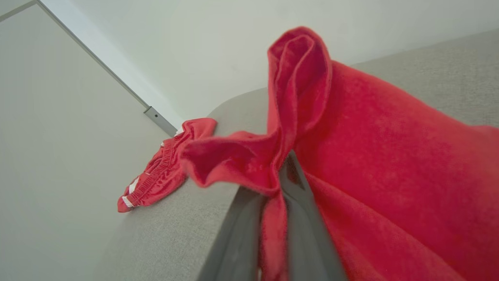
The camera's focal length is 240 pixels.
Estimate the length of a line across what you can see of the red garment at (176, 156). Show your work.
Physical size ≈ 20.6 cm
Opposite edges: (138, 205), (207, 118)
Size in pixels = √((207 - 138)² + (205 - 118)²) = 111 px
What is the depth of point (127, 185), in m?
0.945
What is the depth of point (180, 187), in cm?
38.0
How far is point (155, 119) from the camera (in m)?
1.046
